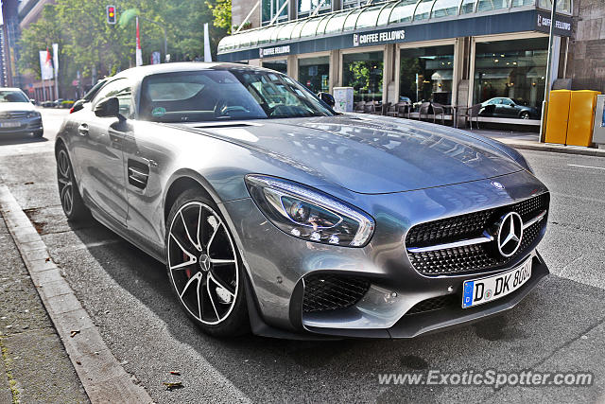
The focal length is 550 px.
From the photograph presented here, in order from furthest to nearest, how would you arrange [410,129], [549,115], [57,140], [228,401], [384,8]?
1. [384,8]
2. [549,115]
3. [57,140]
4. [410,129]
5. [228,401]

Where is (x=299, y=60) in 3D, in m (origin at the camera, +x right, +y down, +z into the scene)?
(-0.18, -7.51, 29.03)

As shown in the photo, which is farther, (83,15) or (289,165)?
(83,15)

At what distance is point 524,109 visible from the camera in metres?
18.5

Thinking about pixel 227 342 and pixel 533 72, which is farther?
pixel 533 72

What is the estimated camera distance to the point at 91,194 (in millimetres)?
4453

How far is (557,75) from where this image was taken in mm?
18312

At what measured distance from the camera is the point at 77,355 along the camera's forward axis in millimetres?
2752

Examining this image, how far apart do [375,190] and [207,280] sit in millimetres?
1006

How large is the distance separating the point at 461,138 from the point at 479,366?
4.94 ft

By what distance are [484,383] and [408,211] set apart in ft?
2.71

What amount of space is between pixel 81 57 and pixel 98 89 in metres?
56.5

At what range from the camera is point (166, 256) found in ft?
10.4

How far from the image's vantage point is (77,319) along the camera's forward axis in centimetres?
318

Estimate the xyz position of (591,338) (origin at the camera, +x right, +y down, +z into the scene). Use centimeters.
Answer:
(146, 69, 278)

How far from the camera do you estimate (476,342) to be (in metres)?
2.76

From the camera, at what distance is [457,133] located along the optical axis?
3615 mm

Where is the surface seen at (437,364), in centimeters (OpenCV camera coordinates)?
(63, 76, 256)

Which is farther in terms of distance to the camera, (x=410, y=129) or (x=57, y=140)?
(x=57, y=140)

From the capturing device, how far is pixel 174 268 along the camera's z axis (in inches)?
122

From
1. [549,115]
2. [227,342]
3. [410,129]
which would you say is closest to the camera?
[227,342]

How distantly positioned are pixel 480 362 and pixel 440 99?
1975 centimetres

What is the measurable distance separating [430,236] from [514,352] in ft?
2.54
